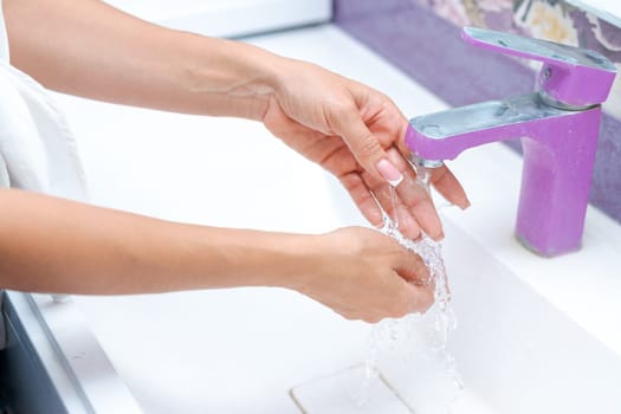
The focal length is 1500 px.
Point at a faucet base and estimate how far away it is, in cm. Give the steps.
Position in the image: (557, 182)
Edges: (541, 254), (573, 112)
Size in pixels = sqrt((573 - 541)^2 + (254 - 112)^2) = 146 px
True size ≈ 10.0 cm
Depth = focal length * true size / size in pixels = 1500 * 10.0 / 146 = 102.7 cm
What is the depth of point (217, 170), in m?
1.219
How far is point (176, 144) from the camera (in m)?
1.243
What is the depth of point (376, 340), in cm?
111.5
